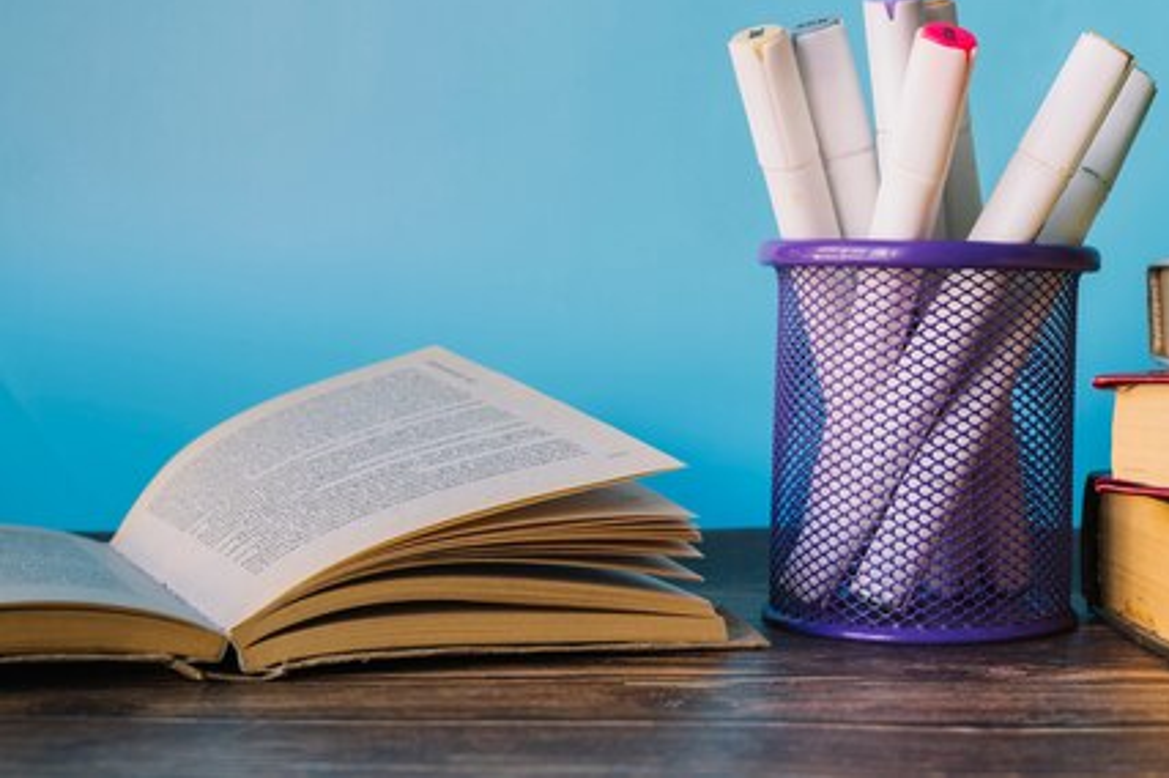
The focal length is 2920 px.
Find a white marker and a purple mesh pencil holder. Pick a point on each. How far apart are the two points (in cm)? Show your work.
White marker: at (962, 149), depth ≈ 74.7 cm
Purple mesh pencil holder: at (923, 439), depth ≈ 72.1 cm
Gap in the image plane ≈ 7.3 cm
Depth gap = 74.7 - 72.1 = 2.6 cm
Distance = √(gap in the image plane² + depth gap²) = √(7.3² + 2.6²) = 7.7 cm
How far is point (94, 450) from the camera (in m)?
0.963
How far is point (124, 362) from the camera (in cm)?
96.1
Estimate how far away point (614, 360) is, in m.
0.968
